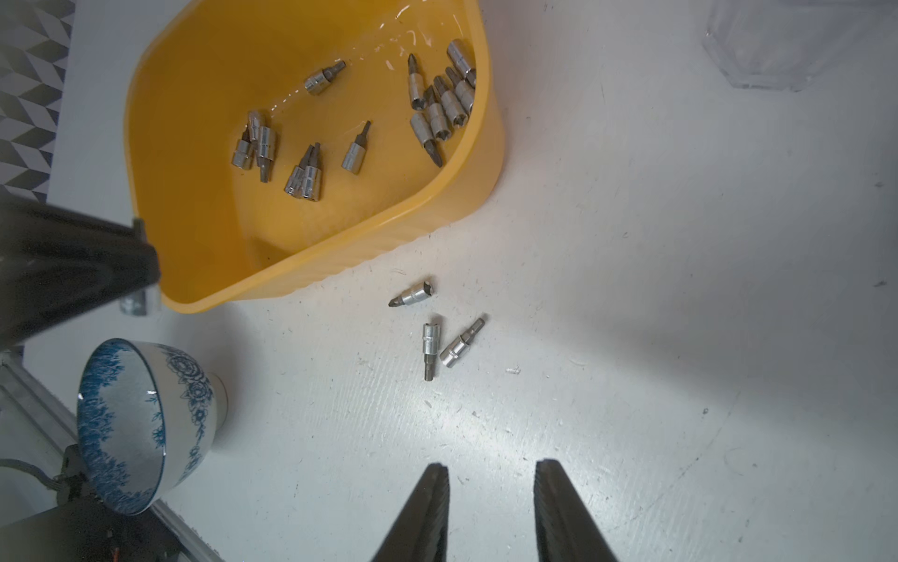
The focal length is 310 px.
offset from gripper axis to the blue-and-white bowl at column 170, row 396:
Left 19.2cm, down 5.9cm.
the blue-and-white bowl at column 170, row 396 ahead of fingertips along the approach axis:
8.7cm.
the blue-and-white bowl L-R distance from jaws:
Left 19.2cm.
